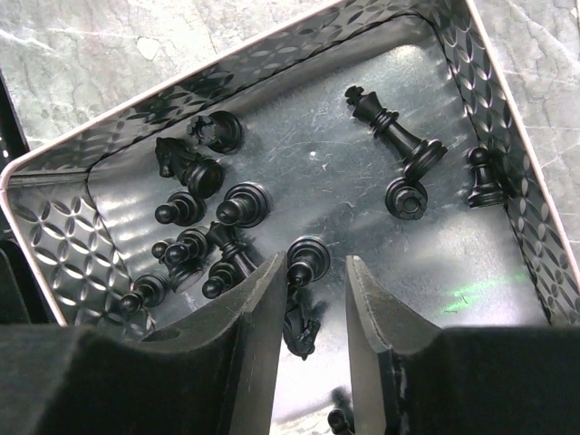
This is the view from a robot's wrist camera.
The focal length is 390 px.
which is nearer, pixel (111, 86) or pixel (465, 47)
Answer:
Pixel (465, 47), it seems.
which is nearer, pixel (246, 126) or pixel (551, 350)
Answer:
Pixel (551, 350), it seems.
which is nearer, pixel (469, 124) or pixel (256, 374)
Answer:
Pixel (256, 374), it seems.
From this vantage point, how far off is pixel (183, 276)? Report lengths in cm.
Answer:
17.8 cm.
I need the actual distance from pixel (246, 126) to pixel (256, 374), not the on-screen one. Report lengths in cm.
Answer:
Around 11.4 cm, point to point.
